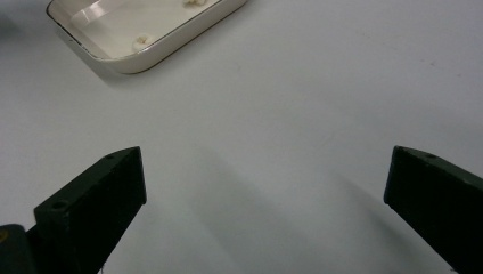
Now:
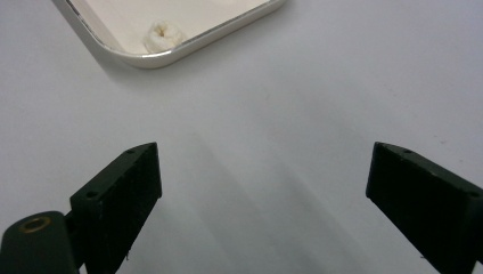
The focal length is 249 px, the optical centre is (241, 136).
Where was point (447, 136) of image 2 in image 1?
[439, 59]
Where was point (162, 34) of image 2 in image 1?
[143, 42]
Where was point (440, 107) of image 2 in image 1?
[426, 37]
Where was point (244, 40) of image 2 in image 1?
[216, 34]
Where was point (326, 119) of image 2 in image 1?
[298, 73]
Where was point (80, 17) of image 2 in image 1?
[81, 46]
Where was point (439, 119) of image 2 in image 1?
[426, 47]
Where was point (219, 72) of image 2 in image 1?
[195, 61]
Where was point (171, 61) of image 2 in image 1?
[154, 61]
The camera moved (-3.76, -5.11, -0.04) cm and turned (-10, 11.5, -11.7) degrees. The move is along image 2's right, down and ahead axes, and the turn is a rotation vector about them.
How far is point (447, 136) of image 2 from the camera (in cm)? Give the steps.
Match in image 1: (439, 59)
Lens distortion: small
Without the rotation = (439, 59) rotated by (10, -11.5, 11.7) degrees = (390, 57)
Parallax in y = 57 - 136 = -79 px
Pixels from centre = 57 - 136 = -79 px
Depth = (focal length · move down - pixels from centre · move ahead) / parallax = (249 · (-5.11) - (-79) · (-0.04)) / (-79) = (-1272.39 - 3.16) / (-79) = -1275.55 / (-79) = 16.1 cm
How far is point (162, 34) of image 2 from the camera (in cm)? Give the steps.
Match in image 1: (143, 42)
Lens distortion: small
Without the rotation = (143, 42) rotated by (10, -11.5, 11.7) degrees = (97, -54)
Parallax in y = -54 - 34 = -88 px
Pixels from centre = -54 - 136 = -190 px
Depth = (focal length · move down - pixels from centre · move ahead) / parallax = (249 · (-5.11) - (-190) · (-0.04)) / (-88) = (-1272.39 - 7.6) / (-88) = -1279.99 / (-88) = 14.5 cm
